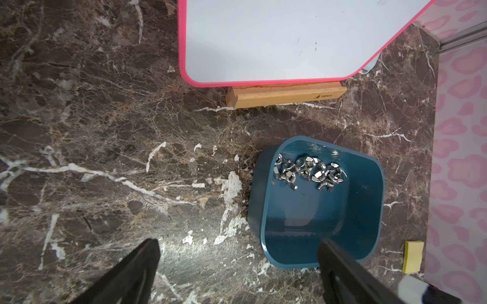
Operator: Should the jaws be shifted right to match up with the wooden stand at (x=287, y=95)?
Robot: yep
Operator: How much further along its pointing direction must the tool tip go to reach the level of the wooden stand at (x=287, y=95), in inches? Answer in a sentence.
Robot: Depth-wise, along the approach, the wooden stand at (x=287, y=95) lies in front of the fingers by 6.6 in.
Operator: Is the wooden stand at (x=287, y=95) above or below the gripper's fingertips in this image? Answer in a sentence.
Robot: In the image, the wooden stand at (x=287, y=95) is above the gripper's fingertips.
